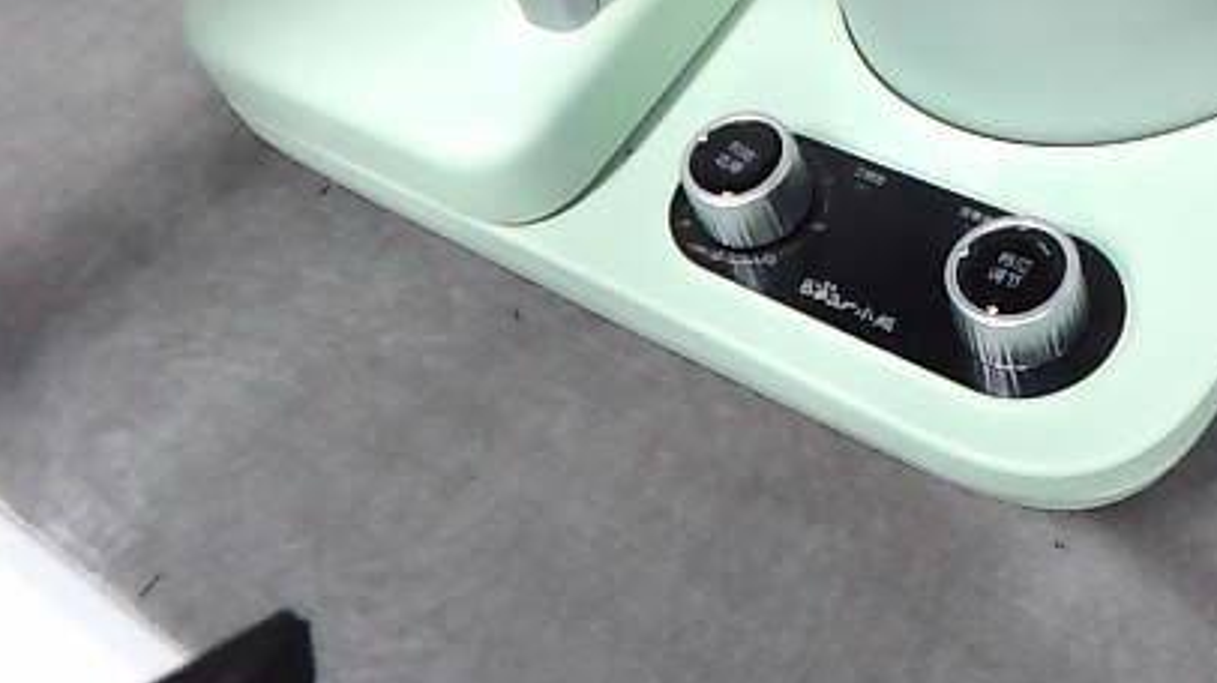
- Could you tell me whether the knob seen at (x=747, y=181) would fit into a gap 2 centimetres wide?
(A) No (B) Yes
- A
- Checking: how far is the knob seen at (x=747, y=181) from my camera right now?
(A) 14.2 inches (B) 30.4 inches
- A
